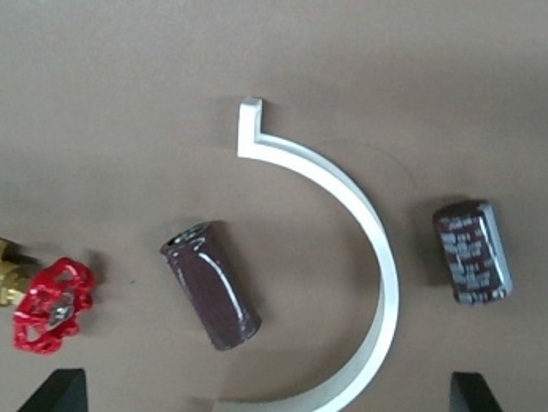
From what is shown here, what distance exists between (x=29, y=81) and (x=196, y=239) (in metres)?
0.119

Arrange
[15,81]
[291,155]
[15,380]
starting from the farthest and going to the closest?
[15,380] → [15,81] → [291,155]

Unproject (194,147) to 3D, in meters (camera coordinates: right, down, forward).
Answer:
(-0.041, -0.031, 0.323)

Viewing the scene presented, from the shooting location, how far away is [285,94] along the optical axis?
311 millimetres

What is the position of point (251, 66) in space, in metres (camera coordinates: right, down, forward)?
(-0.011, -0.071, 0.309)

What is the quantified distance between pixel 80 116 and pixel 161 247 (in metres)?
0.081

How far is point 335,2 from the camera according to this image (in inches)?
11.67

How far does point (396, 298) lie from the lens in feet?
1.024

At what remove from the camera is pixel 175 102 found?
31.8 centimetres

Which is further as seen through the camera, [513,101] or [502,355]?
[502,355]

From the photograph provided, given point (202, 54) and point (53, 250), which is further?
point (53, 250)

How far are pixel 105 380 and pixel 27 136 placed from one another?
0.146 metres

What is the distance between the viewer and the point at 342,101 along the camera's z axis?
0.309 metres

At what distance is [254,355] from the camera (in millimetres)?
353

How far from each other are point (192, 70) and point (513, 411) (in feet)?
0.848

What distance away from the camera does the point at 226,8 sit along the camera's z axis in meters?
0.302

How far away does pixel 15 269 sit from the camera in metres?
0.334
